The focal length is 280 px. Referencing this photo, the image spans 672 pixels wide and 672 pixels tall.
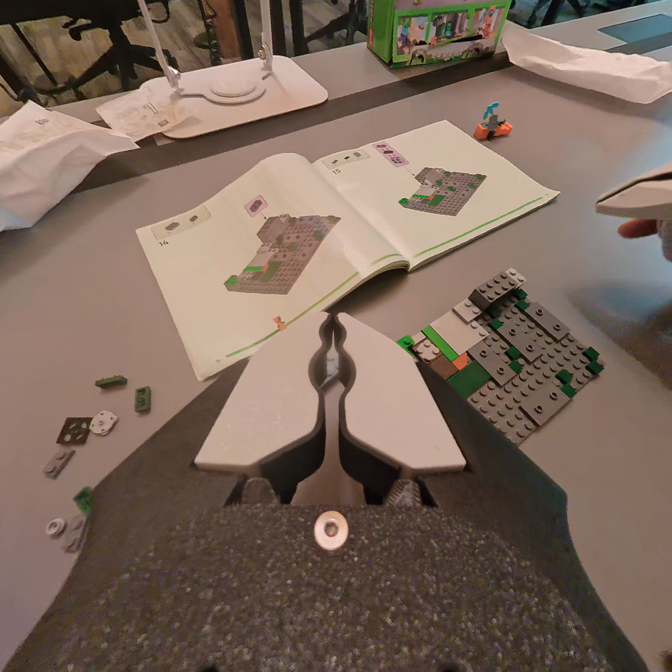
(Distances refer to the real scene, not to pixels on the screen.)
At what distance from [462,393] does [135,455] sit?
18.5cm

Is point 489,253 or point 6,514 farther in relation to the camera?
point 489,253

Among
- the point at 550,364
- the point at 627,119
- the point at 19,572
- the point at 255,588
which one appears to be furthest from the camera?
the point at 627,119

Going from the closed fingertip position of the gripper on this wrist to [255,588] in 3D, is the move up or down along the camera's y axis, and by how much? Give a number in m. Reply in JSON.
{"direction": "down", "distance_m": 0.047}

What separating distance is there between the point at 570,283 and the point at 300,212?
24.4 cm

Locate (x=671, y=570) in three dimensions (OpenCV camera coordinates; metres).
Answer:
(0.183, 0.128, 0.154)

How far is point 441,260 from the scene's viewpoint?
257 millimetres

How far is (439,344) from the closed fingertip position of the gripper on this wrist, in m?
0.104

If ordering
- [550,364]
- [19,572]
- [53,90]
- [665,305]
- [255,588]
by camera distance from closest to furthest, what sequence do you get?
[255,588] < [19,572] < [550,364] < [665,305] < [53,90]

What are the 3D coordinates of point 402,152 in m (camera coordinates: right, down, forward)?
(0.078, -0.214, 0.330)

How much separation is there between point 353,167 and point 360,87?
0.199 metres

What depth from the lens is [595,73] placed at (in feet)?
1.233

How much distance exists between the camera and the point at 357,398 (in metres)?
0.081

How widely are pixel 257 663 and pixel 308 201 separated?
0.273 m

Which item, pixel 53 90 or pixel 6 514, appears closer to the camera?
pixel 6 514

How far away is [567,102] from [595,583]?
55.4 cm

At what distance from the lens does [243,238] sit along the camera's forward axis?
25.9 cm

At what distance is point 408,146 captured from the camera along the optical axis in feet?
1.102

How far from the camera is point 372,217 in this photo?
27.3 cm

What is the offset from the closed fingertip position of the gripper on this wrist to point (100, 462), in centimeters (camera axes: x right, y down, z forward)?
(-14.4, 8.8, 3.1)

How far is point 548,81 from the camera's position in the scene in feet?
1.393

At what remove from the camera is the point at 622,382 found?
0.204 meters

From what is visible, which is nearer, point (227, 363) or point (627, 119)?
point (227, 363)

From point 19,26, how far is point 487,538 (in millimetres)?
4120

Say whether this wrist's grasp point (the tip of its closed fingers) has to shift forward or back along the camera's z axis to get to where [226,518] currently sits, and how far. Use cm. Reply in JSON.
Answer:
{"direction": "back", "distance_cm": 9.3}

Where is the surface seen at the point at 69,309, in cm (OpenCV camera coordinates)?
(-21.3, -2.1, 22.5)

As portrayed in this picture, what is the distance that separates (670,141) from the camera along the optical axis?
0.352 meters
